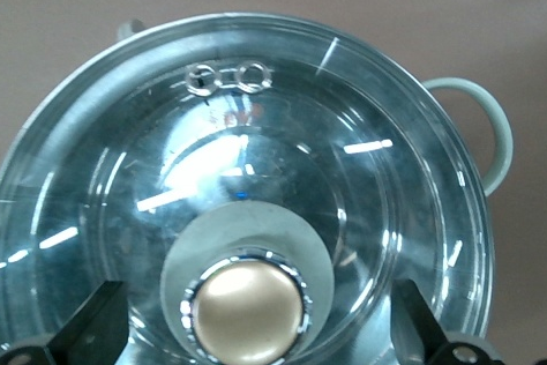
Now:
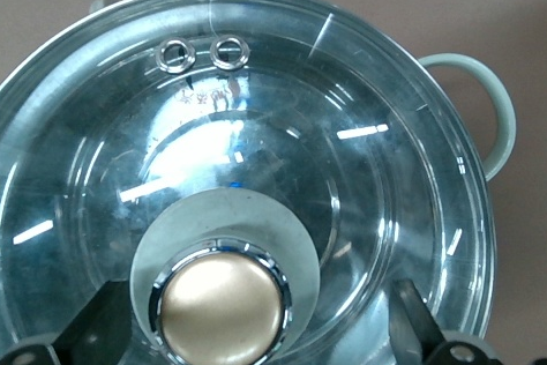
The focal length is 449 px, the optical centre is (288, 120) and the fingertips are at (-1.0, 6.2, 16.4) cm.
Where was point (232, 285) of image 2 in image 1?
[258, 289]
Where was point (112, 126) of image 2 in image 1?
[132, 139]
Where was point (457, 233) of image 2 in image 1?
[457, 245]
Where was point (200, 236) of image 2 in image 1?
[226, 245]
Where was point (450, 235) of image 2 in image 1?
[451, 246]
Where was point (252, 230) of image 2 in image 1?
[273, 240]
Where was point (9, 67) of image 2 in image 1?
[38, 83]
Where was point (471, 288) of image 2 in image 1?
[470, 297]
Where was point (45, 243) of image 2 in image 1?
[71, 248]
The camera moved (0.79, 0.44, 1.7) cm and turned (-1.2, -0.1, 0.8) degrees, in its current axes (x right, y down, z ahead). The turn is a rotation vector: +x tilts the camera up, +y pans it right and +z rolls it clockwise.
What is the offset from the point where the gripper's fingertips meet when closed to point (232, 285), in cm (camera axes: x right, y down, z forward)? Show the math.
Match in image 1: (258, 289)
Lens distortion: small
Without the rotation = (258, 289) rotated by (1.2, 0.1, -0.8) degrees = (261, 279)
Shift in x = 261 − 232 = 29 px
Pixels from centre = 261 − 288 = -27 px
Depth = (focal length × move right − pixels from centre × move ahead) ÷ shift = (449 × 0.79 − (-27) × 1.7) ÷ 29 = (354.71 − (-45.9)) ÷ 29 = 400.61 ÷ 29 = 13.8 cm
Right of the camera = (x − centre x) × depth ÷ focal length = (232 − 288) × 13.8 ÷ 449 = -1.7 cm
Down from the camera = (y − centre y) × depth ÷ focal length = (285 − 120) × 13.8 ÷ 449 = 5.1 cm
From the fingertips = (right, down, depth) − fingertips = (-1.7, 5.1, 13.8) − (-1.0, 6.2, 16.4) = (-0.7, -1.1, -2.6) cm
Between the fingers? maybe
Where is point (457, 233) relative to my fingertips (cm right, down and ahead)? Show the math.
Match in image 1: (457, 245)
Lens distortion: small
Without the rotation = (457, 245) rotated by (1.2, 0.1, -0.8) degrees = (459, 233)
Shift in x = 459 − 457 = 2 px, too small to triangulate
Depth by eye ≈ 20.6 cm
Right of the camera = (x − centre x) × depth ÷ focal length = (457 − 288) × 20.6 ÷ 449 = 7.8 cm
Down from the camera = (y − centre y) × depth ÷ focal length = (233 − 120) × 20.6 ÷ 449 = 5.2 cm
From the fingertips = (right, down, depth) − fingertips = (7.8, 5.2, 20.6) − (-1.0, 6.2, 16.4) = (8.8, -1.0, 4.2) cm
Between the fingers? no
